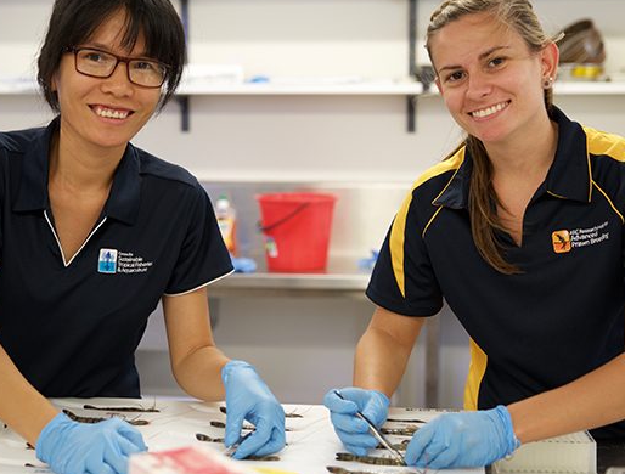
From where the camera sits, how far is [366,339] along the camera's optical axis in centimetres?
164

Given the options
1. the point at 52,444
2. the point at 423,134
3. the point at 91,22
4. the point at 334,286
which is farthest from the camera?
the point at 423,134

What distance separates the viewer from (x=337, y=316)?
11.5ft

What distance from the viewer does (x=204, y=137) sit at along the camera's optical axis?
3.50 m

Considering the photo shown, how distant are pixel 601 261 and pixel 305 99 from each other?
210cm

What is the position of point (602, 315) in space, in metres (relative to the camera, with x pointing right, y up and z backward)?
(0.50, -0.14, -1.52)

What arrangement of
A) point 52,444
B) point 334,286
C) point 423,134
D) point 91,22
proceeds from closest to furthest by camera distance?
point 52,444
point 91,22
point 334,286
point 423,134

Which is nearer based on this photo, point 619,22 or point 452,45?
point 452,45

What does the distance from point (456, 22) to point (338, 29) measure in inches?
77.6

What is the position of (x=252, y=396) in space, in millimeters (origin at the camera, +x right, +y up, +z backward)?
(-92, -245, -1352)

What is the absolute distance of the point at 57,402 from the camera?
5.03 feet

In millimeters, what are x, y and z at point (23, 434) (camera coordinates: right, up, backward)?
(-426, -291, -1304)

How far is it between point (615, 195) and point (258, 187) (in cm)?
204

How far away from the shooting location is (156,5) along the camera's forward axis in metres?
1.48

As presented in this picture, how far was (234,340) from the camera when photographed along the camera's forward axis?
355cm

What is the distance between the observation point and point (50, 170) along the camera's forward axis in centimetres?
160

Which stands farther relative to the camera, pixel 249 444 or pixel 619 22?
pixel 619 22

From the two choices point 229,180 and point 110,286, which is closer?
point 110,286

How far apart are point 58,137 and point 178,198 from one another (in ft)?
0.82

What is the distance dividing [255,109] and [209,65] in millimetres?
250

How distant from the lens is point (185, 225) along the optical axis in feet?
5.39

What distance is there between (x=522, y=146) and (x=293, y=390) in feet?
7.17

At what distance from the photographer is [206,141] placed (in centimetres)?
350
